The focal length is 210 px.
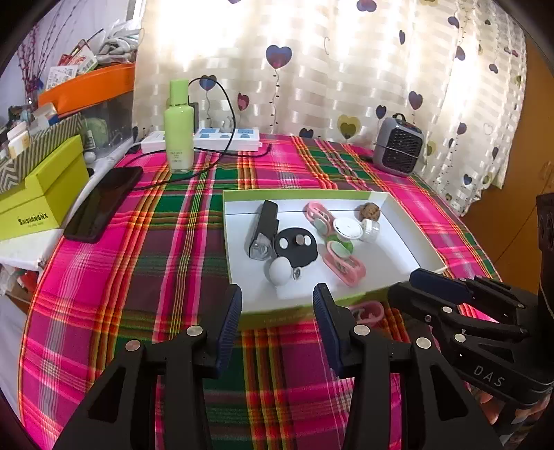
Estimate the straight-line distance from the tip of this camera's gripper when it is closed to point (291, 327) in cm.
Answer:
5.7

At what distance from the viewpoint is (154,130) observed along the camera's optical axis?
451 millimetres

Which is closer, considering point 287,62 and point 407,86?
point 287,62

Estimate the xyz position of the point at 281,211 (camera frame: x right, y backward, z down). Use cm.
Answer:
(0.6, -26.7, -3.0)

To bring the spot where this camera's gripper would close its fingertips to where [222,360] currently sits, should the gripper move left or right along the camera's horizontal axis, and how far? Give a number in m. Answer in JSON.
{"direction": "left", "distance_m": 0.020}

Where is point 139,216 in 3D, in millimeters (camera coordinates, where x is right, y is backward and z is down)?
(-175, -231, -24)

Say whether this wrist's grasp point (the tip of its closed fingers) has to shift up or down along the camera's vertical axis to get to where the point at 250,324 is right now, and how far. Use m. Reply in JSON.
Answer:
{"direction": "down", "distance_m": 0.033}

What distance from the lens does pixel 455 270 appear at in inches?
9.44

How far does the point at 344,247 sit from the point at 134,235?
9.33 inches

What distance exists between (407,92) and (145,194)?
0.769m

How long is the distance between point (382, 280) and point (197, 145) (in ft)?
1.285

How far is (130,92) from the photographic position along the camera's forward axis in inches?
13.04

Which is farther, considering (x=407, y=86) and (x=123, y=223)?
(x=407, y=86)

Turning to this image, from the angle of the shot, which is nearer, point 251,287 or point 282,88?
point 251,287

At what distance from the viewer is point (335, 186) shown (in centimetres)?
33.5

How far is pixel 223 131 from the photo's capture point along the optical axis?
39.9 centimetres

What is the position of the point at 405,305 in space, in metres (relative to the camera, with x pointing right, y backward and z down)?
(0.089, -0.121, 0.048)

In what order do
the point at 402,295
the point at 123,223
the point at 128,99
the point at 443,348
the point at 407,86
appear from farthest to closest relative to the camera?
the point at 407,86 > the point at 128,99 > the point at 123,223 > the point at 402,295 > the point at 443,348

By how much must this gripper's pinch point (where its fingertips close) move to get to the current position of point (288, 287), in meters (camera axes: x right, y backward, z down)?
(0.011, -0.064, 0.014)

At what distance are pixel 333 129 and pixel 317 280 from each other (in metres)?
0.513

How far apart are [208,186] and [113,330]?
0.227 m

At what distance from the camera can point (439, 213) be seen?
357 millimetres

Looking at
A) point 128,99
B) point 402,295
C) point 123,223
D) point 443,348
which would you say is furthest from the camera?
point 128,99

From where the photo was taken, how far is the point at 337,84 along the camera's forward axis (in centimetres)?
45.4

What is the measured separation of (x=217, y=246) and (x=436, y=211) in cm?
43.2

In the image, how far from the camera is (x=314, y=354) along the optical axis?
15.2 centimetres

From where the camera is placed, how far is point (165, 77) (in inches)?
14.61
